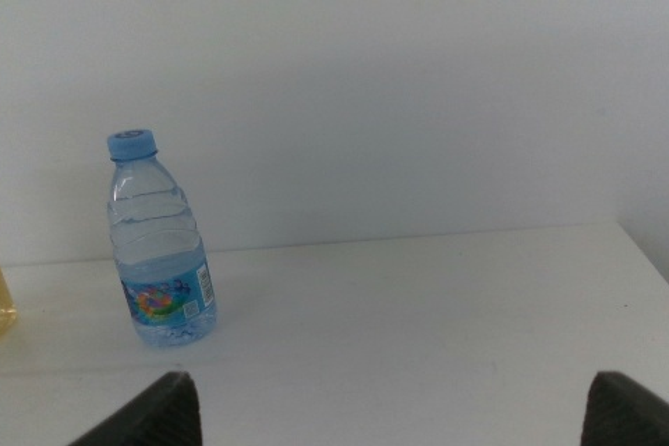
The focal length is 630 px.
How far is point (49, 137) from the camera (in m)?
0.622
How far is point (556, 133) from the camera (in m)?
0.604
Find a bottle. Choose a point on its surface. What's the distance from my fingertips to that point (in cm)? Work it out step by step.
Where the fingertips would meet: pixel (387, 424), depth ≈ 11.9 cm
Bottle: pixel (155, 236), depth ≈ 47.3 cm
Forward = object depth - fingertip depth = 47.3 - 11.9 = 35.4 cm
Right of the fingertips ≈ -15.3 cm
Down from the fingertips ≈ -4.6 cm
Total distance = √(forward² + right² + down²) = √(35.4² + (-15.3)² + (-4.6)²) = 38.8 cm
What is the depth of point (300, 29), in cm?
56.9
